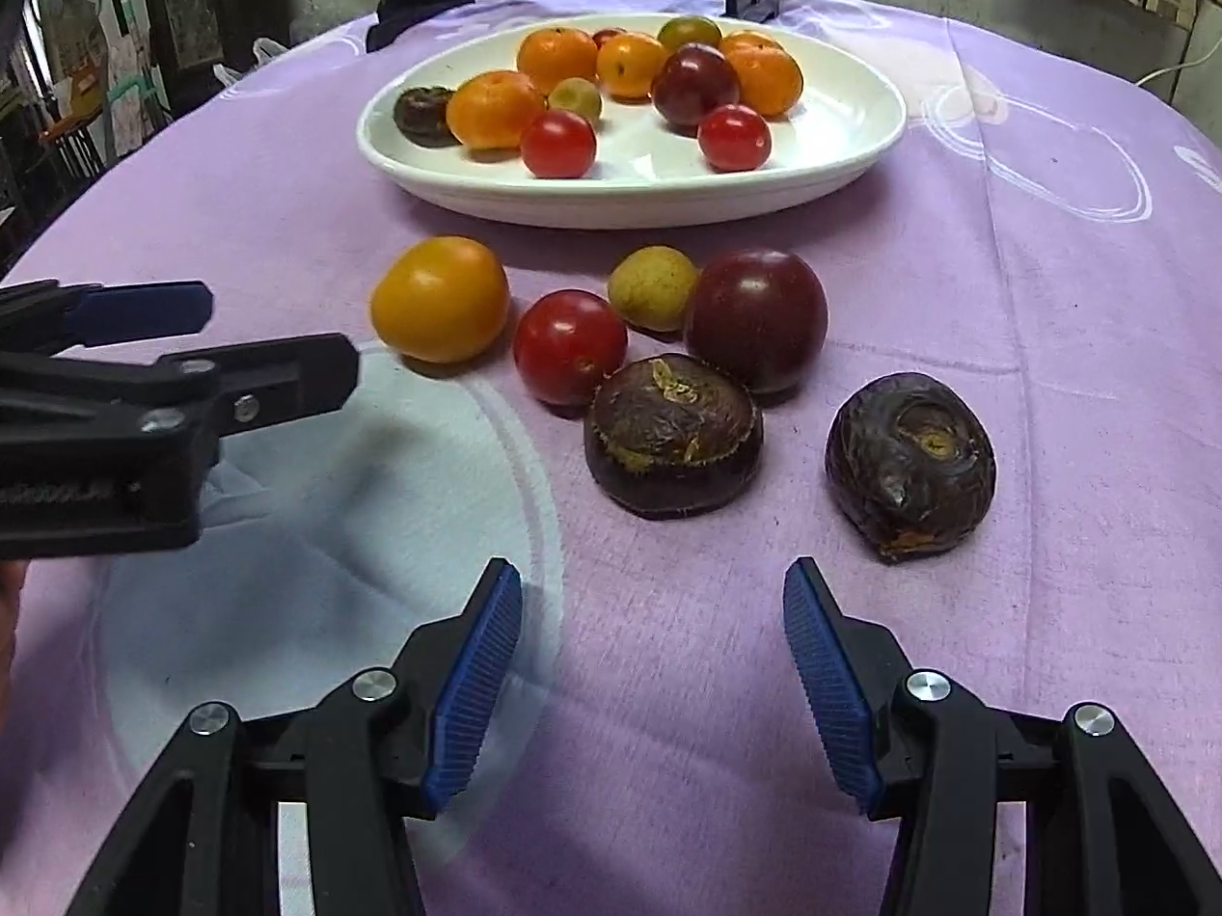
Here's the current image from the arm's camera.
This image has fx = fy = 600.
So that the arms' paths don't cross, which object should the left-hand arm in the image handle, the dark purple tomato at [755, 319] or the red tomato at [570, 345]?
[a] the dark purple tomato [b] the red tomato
b
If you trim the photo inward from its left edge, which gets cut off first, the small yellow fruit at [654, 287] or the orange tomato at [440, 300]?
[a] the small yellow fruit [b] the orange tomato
b
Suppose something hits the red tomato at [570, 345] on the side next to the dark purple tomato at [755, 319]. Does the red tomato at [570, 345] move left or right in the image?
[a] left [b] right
a
